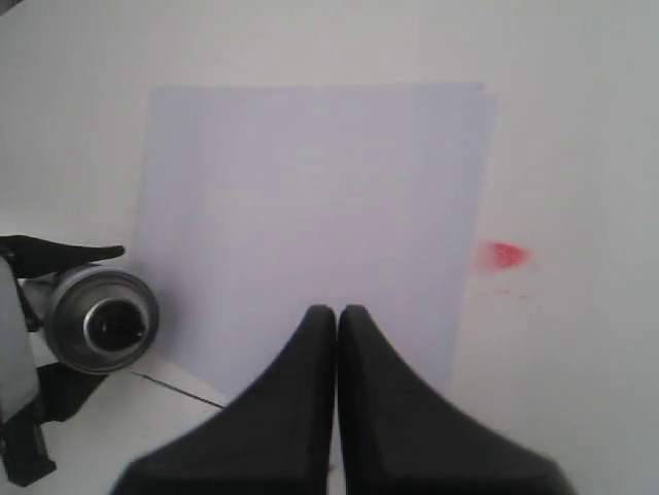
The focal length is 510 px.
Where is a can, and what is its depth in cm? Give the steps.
Location: (61, 308)
Endpoints: (47, 307), (154, 334)
Apparent size = √((154 − 47)² + (334 − 307)²) = 110 px
Actual size ≈ 6.5 cm
Distance = focal length × actual size / apparent size = 510 × 6.5 / 110 = 30.1 cm
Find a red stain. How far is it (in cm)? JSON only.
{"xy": [501, 255], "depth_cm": 23.3}
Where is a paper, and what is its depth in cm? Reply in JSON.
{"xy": [308, 196], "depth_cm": 30.7}
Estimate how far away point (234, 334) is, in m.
0.34
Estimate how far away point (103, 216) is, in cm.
45.3
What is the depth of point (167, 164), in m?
0.40
